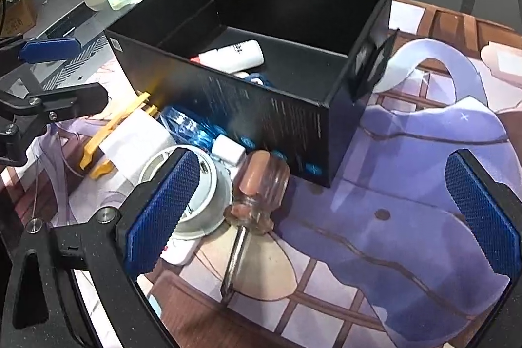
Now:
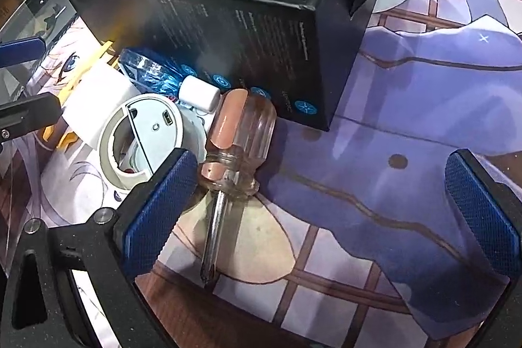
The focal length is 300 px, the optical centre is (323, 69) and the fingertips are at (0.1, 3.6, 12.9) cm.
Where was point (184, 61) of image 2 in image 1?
[217, 122]
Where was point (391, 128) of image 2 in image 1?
[380, 189]
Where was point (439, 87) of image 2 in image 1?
[422, 157]
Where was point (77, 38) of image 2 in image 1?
[110, 79]
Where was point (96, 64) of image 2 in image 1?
[136, 112]
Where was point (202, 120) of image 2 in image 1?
[228, 170]
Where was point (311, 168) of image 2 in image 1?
[314, 215]
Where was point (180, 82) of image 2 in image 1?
[213, 139]
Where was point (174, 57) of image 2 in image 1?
[208, 118]
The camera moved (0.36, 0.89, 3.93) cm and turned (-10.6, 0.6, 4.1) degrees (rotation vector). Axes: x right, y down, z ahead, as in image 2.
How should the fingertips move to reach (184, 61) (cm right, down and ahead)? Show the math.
In image 1: (217, 122)
Lens distortion: too large to triangulate
Depth: about 13.6 cm
Right of the camera: about -6.8 cm
Down from the camera: about -0.4 cm
Offset = (right, down, depth) - fingertips = (-6.8, -0.4, 13.6) - (0.1, 3.6, 12.9) = (-6.9, -4.0, 0.7) cm
Between the fingers? no
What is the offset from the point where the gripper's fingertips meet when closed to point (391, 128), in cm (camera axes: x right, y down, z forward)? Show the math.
In image 1: (380, 189)
Lens distortion: too large to triangulate
Depth: about 13.6 cm
Right of the camera: about 3.2 cm
Down from the camera: about 2.8 cm
Offset = (right, down, depth) - fingertips = (3.2, 2.8, 13.6) - (0.1, 3.6, 12.9) = (3.1, -0.8, 0.7) cm
Between the fingers? maybe
